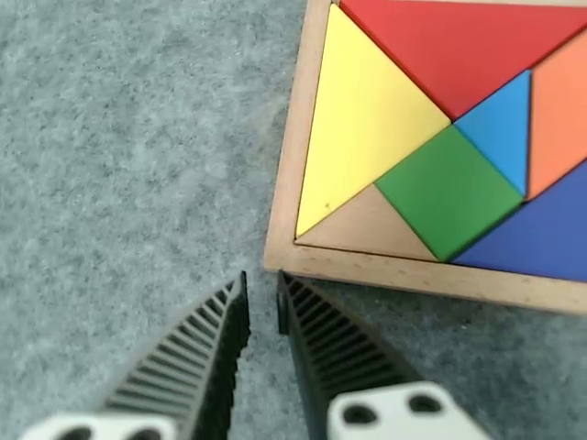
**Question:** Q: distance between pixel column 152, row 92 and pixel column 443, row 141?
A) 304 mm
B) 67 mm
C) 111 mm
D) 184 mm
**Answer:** C

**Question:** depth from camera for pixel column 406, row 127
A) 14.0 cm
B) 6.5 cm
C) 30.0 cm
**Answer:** A

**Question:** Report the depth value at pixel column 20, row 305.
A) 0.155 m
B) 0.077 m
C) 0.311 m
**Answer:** A

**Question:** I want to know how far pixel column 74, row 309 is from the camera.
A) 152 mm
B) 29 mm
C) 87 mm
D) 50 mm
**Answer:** A

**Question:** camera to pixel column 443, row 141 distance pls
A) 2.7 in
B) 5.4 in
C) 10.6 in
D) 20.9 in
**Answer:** B

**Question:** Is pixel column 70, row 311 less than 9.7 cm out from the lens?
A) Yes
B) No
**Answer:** B

